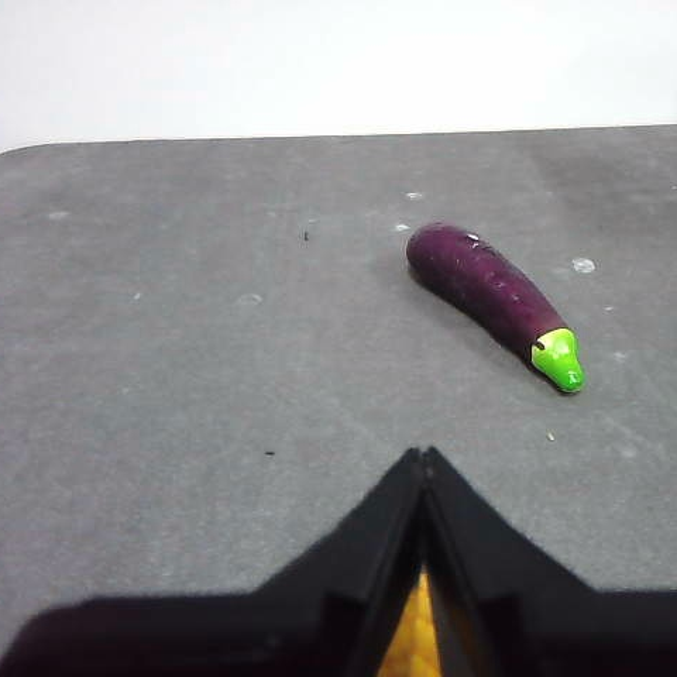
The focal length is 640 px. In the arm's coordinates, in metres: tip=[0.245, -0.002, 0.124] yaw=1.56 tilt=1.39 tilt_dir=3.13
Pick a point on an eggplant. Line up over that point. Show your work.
Eggplant: at (453, 260)
Spot straight below the gripper: below the picture
Error right in the picture ≈ 0.020 m
Error up in the picture ≈ 0.272 m
Picture right, in the arm's axes = (cos(yaw), sin(yaw)) = (cos(1.56), sin(1.56)) = (0.011, 1.000)
Picture up, in the arm's axes = (-sin(yaw), cos(yaw)) = (-1.000, 0.011)
Move = error right × picture right + error up × picture up = 0.020 × (0.011, 1.000) + 0.272 × (-1.000, 0.011) = (-0.272, 0.023) m
Goal = tip + move = (0.245, -0.002) + (-0.272, 0.023) = (-0.027, 0.021) m
Distance to move = √((-0.272)² + 0.023²) = 0.273 m
Lined up before moving (within 0.02 m)? 0.273 ≥ 0.02, so no
